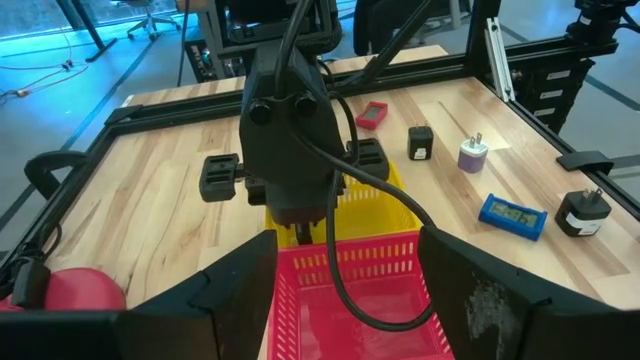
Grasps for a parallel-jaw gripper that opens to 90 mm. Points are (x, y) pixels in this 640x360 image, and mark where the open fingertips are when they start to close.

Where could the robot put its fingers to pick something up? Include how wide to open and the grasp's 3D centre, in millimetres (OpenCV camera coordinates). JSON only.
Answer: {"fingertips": [[400, 149], [438, 148]], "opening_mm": 54, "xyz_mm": [142, -50, 473]}

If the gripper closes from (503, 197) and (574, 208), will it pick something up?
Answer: No

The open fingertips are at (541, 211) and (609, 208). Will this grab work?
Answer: Yes

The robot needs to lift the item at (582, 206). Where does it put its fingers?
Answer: [[548, 203], [614, 230]]

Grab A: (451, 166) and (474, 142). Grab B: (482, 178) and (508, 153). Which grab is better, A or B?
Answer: A

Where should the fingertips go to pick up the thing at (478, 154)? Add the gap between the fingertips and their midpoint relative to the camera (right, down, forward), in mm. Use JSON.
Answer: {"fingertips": [[450, 153], [494, 160]], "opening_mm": 55, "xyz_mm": [204, -36, 438]}

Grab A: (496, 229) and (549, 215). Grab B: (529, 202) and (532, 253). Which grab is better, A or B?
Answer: B

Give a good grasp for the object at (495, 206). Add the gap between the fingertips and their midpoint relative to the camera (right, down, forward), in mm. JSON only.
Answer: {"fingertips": [[499, 239], [522, 202]], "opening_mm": 70, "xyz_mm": [217, 42, 368]}

